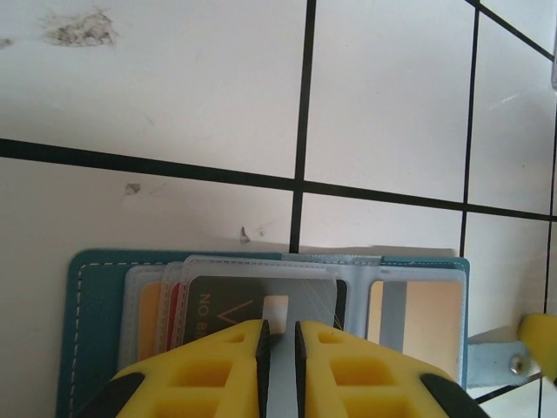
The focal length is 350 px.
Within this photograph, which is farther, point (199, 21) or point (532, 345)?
point (532, 345)

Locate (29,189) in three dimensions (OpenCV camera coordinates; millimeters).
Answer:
(-55, -5, 76)

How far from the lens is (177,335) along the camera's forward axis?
89mm

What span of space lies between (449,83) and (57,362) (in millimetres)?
180

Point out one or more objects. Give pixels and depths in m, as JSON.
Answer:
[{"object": "dark card", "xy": [252, 300], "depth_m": 0.099}]

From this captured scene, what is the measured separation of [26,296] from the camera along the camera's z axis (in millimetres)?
76

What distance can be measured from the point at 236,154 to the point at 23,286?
0.202 ft

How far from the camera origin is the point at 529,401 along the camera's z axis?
8.31 inches

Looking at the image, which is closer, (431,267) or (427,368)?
(427,368)

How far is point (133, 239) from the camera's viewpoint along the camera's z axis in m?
0.088

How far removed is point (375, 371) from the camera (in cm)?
6.9

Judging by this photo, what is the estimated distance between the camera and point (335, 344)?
7.5 centimetres

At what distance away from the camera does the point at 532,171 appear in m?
0.204

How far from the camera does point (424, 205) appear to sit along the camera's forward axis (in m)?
0.150

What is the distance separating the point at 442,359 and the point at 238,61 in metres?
0.140

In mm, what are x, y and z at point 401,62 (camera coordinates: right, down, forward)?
(51, -61, 140)

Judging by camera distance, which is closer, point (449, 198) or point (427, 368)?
point (427, 368)

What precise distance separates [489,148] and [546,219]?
8.1cm
